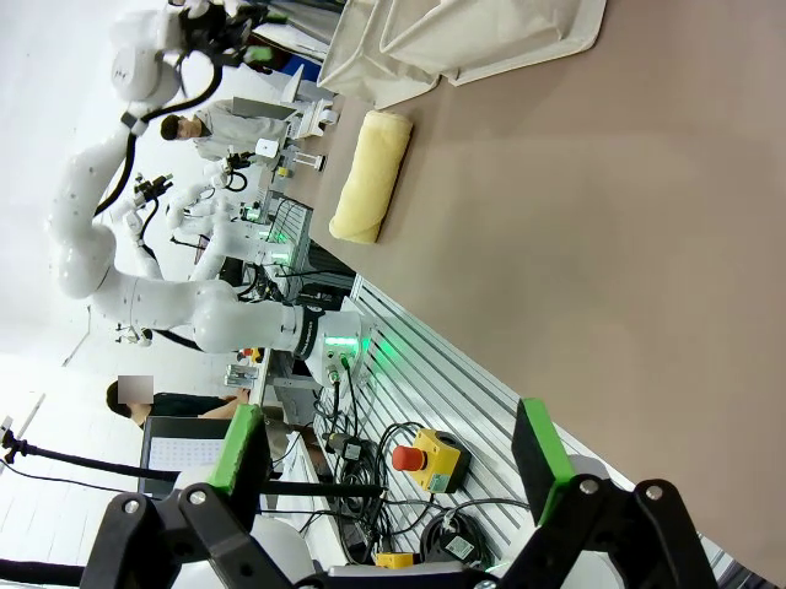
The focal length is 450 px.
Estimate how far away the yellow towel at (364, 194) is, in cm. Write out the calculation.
Physical size ≈ 20.4 cm
Edge pixels: (350, 239), (391, 115)
Apparent size = √((391 − 350)² + (239 − 115)²) = 131 px
Distance from the camera = focal length × physical size ÷ apparent size = 450 × 20.4 ÷ 131 = 70.1 cm
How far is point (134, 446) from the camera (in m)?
3.586
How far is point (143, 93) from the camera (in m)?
0.651
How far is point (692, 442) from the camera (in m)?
0.221
